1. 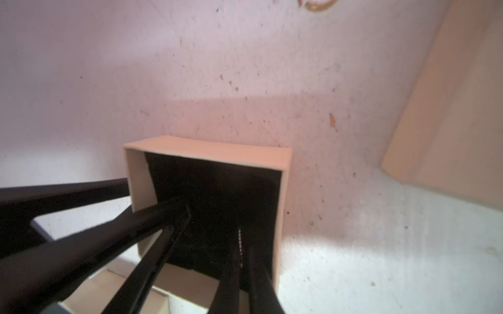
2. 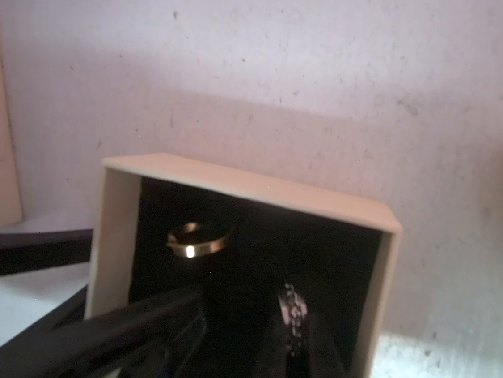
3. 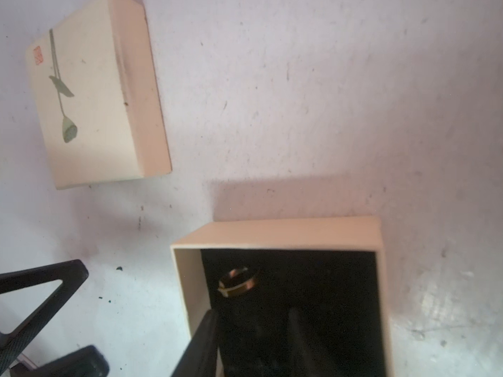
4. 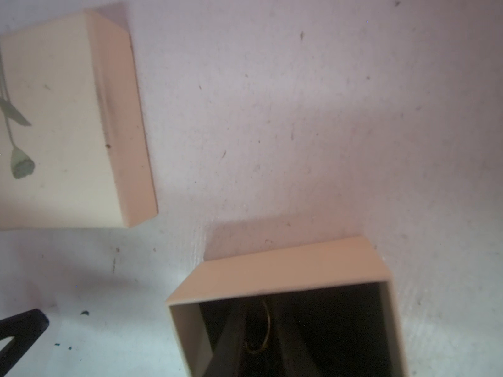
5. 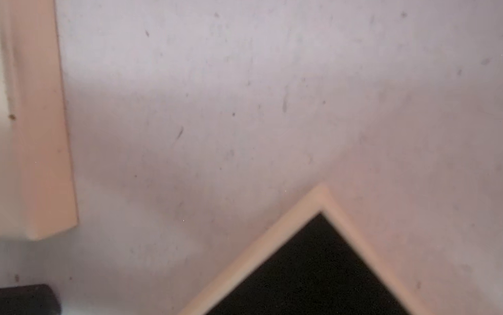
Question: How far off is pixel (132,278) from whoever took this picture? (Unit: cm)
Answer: 11.8

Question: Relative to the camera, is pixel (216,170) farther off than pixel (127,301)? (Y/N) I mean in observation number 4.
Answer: N

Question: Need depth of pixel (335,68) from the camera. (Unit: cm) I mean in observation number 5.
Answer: 10.4

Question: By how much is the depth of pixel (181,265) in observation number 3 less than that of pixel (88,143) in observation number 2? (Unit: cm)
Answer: 2.3

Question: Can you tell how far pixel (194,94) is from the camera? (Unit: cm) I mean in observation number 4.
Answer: 10.4

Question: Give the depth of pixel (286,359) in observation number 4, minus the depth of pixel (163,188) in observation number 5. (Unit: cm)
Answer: -5.3

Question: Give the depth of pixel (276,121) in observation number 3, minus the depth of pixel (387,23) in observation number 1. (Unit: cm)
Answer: 3.8

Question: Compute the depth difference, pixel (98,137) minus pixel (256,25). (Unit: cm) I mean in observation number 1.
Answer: 5.7

